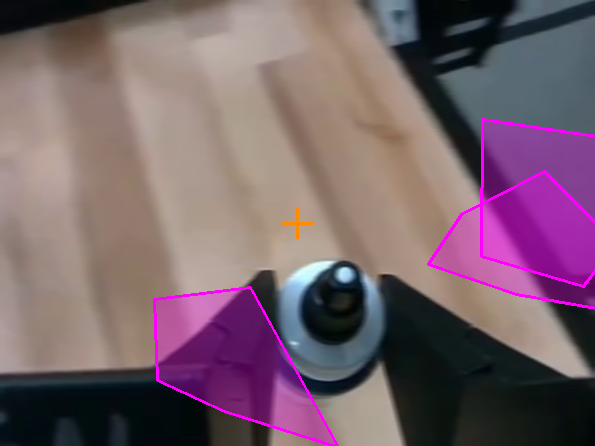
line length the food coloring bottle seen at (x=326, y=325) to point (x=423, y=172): 18.2 cm.
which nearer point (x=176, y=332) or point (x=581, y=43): Point (x=176, y=332).
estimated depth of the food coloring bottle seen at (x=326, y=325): 8.7 cm.
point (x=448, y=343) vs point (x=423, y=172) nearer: Point (x=448, y=343).
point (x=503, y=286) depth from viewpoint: 21.8 cm.
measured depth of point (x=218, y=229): 22.9 cm.
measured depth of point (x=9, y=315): 20.8 cm.
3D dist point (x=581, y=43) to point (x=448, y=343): 190.2 cm.
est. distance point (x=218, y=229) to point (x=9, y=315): 11.6 cm.
